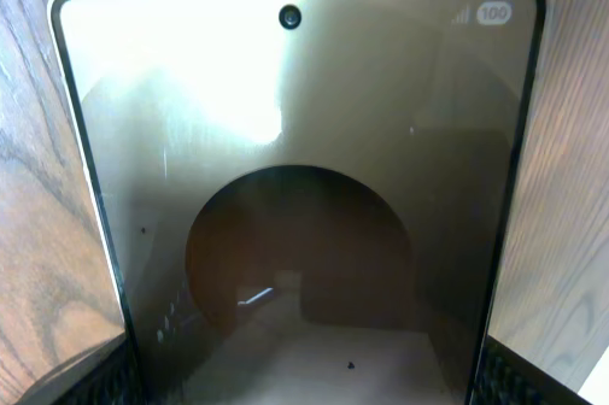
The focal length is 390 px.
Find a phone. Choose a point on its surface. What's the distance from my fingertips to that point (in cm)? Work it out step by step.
Where the fingertips would meet: at (311, 356), depth ≈ 9.5 cm
Phone: at (300, 127), depth ≈ 7.7 cm
Ahead = object depth - fingertip depth = 7.7 - 9.5 = -1.8 cm
Right of the fingertips ≈ -0.2 cm
Down from the fingertips ≈ -5.1 cm
Straight-line distance = sqrt(ahead^2 + right^2 + down^2) = sqrt((-1.8)^2 + (-0.2)^2 + (-5.1)^2) = 5.4 cm
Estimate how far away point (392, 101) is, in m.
0.075
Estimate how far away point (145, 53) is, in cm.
7.2
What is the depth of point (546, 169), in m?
0.295
